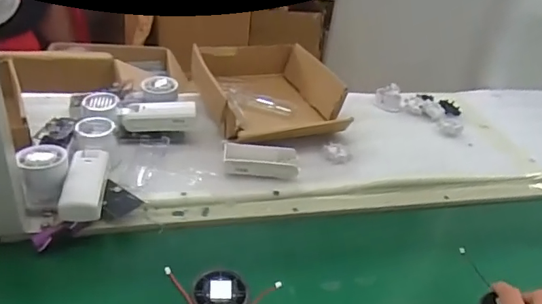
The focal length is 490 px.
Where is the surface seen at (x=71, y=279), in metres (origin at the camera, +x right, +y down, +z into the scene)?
(-0.222, 0.143, 0.541)

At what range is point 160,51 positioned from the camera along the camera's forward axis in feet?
5.355

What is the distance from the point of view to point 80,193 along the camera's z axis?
56.4 cm

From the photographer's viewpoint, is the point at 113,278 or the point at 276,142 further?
the point at 276,142

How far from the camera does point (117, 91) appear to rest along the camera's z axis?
2.473ft

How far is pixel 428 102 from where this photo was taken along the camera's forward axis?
0.926 metres

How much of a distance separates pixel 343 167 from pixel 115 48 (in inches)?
45.68

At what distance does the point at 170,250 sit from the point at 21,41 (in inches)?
57.02

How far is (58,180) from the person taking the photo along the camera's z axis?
0.588m

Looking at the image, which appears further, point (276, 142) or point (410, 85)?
point (410, 85)

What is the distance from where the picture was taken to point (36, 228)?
0.569m

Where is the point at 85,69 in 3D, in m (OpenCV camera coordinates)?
(-0.474, -0.211, 1.241)

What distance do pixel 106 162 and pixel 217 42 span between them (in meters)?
1.409

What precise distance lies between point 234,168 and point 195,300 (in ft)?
0.840

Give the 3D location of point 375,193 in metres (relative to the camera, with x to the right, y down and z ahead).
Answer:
(0.151, 0.059, 0.700)

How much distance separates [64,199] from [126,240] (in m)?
0.087

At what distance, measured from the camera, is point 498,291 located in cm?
48.7

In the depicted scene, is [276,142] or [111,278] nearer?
[111,278]

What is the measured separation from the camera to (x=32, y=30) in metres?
1.742

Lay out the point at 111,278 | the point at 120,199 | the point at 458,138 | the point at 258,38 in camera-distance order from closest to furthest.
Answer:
1. the point at 111,278
2. the point at 120,199
3. the point at 458,138
4. the point at 258,38

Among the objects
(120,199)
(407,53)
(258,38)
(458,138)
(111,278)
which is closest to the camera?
(111,278)

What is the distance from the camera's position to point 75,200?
1.817ft

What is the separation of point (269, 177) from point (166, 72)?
1.090 metres
